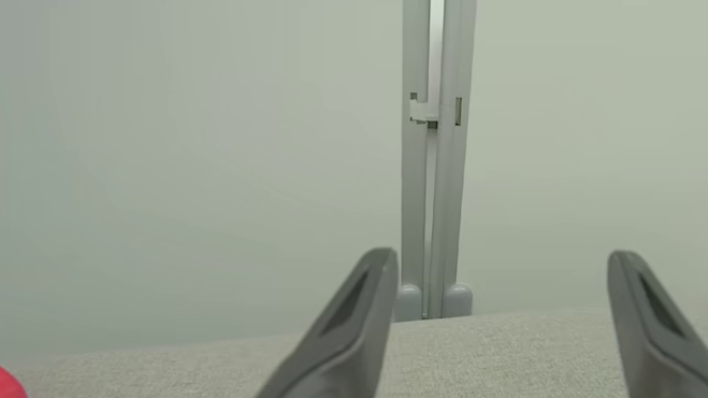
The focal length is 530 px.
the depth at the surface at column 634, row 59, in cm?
Around 65.5 cm.

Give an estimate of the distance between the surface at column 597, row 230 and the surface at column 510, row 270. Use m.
Estimated: 0.147 m.

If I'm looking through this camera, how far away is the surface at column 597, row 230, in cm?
It's 73.2 cm away.

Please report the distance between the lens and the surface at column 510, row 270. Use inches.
Estimated at 29.2 in.

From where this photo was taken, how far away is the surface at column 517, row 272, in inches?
It's 29.3 in away.

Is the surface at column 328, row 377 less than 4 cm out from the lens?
No

